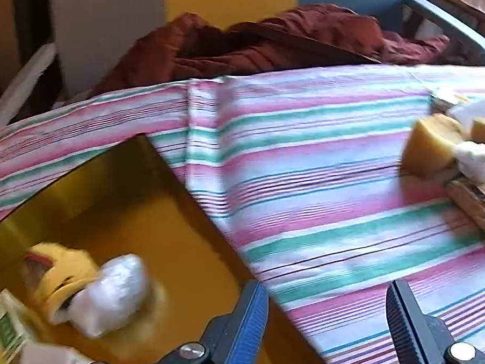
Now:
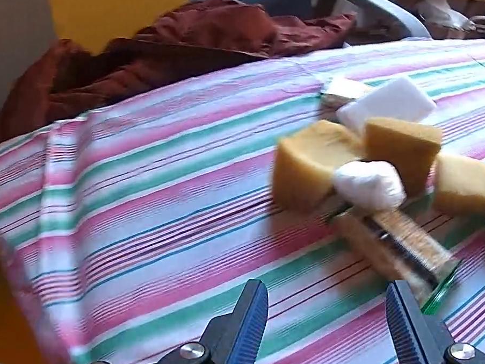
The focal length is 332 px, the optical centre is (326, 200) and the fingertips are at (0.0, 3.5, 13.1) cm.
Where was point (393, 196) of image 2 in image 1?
out of view
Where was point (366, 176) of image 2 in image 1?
[480, 152]
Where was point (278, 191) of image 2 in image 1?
[408, 158]
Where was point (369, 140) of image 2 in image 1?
[474, 133]
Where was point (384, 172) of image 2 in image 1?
out of view
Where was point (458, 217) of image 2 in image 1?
out of view
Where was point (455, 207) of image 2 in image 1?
out of view
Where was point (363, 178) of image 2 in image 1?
[478, 153]
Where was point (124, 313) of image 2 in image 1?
[279, 227]
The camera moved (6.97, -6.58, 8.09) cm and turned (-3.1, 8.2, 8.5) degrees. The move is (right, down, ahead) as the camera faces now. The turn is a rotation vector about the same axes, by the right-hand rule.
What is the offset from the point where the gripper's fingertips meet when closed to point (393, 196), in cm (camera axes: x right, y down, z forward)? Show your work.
Match in image 1: out of view, so can't triangulate
Estimated depth ≈ 24.8 cm
Right of the camera = (x - centre x) · depth / focal length = (393 - 326) · 24.8 / 332 = 5.0 cm
Down from the camera = (y - centre y) · depth / focal length = (196 - 200) · 24.8 / 332 = -0.3 cm
From the fingertips = (right, down, depth) - fingertips = (5.0, -0.3, 24.8) - (0.0, 3.5, 13.1) = (5.0, -3.8, 11.7) cm
Between the fingers? no
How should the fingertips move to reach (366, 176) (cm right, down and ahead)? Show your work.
Match in image 1: (480, 152)
Lens distortion: too large to triangulate
Estimated depth ≈ 23.3 cm
Right of the camera = (x - centre x) · depth / focal length = (366 - 326) · 23.3 / 332 = 2.8 cm
Down from the camera = (y - centre y) · depth / focal length = (176 - 200) · 23.3 / 332 = -1.7 cm
From the fingertips = (right, down, depth) - fingertips = (2.8, -1.7, 23.3) - (0.0, 3.5, 13.1) = (2.8, -5.2, 10.2) cm
Between the fingers? no
